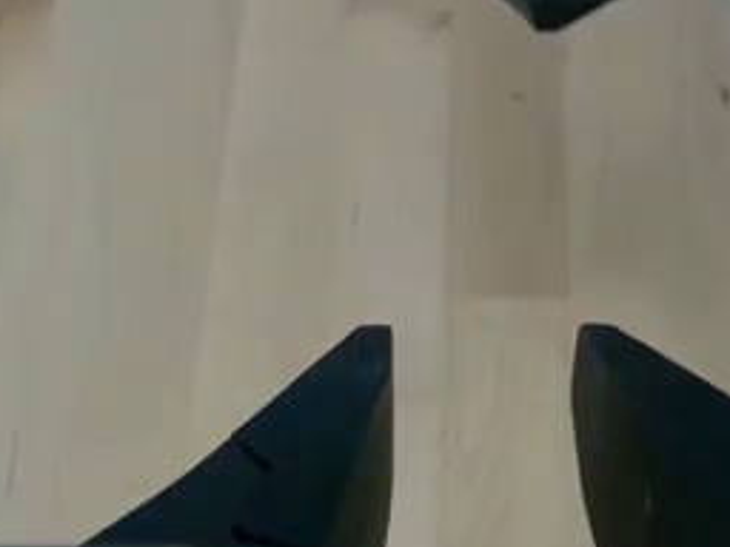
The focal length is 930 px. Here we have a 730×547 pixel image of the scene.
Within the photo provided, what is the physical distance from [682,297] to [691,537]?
28.4 cm

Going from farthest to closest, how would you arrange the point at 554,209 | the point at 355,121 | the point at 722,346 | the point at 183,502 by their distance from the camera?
the point at 355,121, the point at 554,209, the point at 722,346, the point at 183,502

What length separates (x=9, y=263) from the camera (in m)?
0.390

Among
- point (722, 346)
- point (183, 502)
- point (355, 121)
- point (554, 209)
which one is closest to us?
point (183, 502)

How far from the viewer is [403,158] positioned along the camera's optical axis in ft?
1.239

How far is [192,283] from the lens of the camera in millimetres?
373

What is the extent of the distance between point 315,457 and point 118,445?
300 millimetres

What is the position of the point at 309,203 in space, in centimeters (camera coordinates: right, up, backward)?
(-2.2, 2.9, -37.7)

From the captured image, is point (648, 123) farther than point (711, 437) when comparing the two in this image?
Yes

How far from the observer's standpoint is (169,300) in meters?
0.373

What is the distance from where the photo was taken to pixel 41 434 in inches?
14.27

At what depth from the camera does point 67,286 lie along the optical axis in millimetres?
382

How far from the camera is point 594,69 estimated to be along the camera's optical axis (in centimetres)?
37.8

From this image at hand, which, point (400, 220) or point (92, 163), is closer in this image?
point (400, 220)

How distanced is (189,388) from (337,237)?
0.082 m

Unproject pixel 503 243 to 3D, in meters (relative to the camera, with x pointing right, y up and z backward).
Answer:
(0.054, 0.012, -0.358)

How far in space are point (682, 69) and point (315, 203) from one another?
0.161m

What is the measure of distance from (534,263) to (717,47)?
123mm

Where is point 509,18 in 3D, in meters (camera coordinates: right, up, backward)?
(0.062, 0.111, -0.393)

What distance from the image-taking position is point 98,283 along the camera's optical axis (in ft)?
1.247

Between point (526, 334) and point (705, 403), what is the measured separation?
0.266 m

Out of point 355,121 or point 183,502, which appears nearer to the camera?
point 183,502

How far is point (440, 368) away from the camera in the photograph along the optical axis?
34.6 cm
